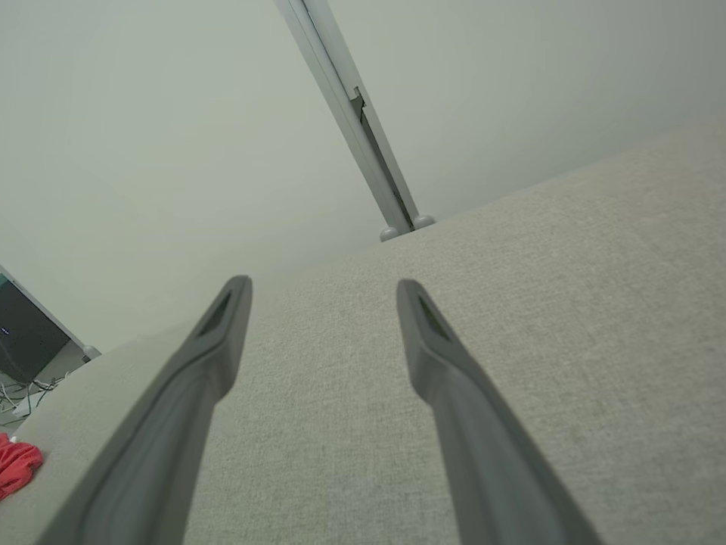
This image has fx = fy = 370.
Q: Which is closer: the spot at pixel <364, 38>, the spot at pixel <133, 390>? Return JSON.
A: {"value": "spot at pixel <133, 390>"}
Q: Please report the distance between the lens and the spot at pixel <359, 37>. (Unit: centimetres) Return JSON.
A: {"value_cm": 56.2}
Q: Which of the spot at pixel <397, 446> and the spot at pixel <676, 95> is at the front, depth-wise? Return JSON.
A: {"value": "spot at pixel <397, 446>"}
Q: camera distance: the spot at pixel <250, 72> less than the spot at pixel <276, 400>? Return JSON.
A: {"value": false}
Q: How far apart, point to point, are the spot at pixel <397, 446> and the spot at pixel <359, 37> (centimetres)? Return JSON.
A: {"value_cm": 57.9}
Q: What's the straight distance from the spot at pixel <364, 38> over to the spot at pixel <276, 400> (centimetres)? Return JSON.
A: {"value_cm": 54.2}
